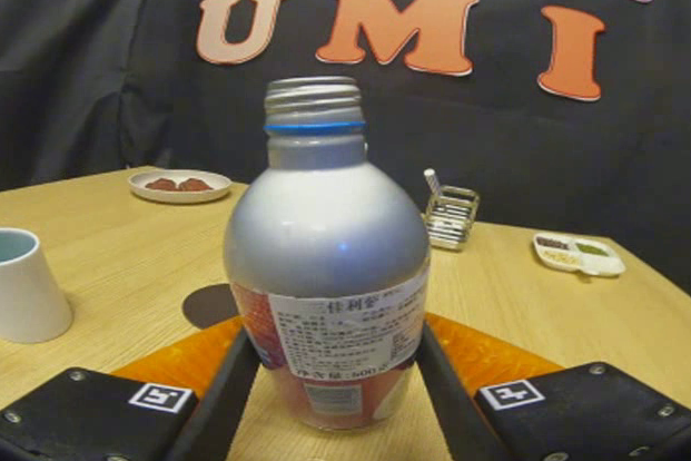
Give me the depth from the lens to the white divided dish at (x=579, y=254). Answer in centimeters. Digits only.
49.1
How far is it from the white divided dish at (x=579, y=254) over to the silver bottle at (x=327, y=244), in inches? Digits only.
23.1
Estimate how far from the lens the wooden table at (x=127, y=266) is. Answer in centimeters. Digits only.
36.9
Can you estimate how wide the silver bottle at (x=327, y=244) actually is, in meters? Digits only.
0.061
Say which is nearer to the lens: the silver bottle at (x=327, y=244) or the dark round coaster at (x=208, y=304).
silver bottle
